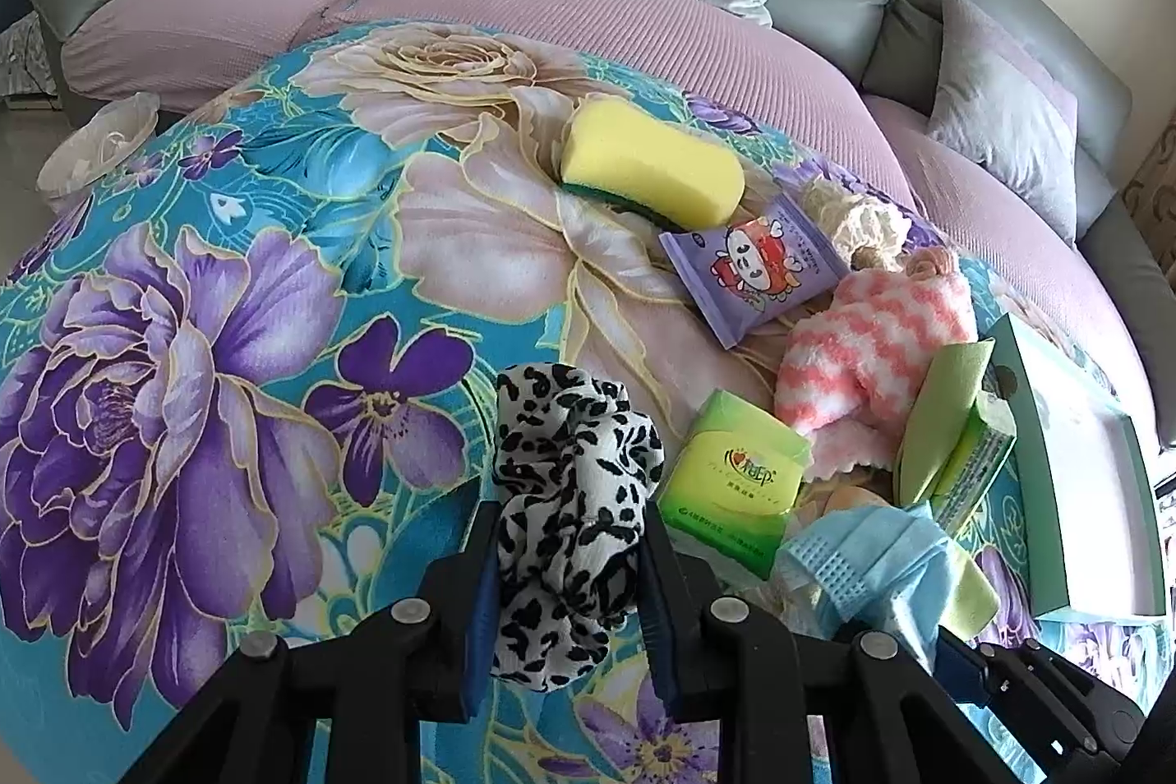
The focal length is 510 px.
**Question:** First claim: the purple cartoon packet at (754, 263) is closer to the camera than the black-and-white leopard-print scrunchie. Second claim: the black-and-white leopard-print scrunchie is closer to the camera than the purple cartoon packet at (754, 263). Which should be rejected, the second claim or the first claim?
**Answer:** the first claim

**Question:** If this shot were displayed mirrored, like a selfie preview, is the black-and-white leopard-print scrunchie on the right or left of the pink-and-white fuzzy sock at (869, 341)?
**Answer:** right

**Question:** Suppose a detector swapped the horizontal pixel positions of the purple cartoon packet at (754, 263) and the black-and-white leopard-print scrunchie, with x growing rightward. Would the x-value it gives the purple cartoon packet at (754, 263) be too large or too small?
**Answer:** too small

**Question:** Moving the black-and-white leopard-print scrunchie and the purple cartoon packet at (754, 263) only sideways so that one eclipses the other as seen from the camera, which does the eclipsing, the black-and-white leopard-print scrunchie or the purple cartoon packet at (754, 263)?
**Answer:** the black-and-white leopard-print scrunchie

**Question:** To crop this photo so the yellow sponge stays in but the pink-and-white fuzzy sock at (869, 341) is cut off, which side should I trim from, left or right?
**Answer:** right

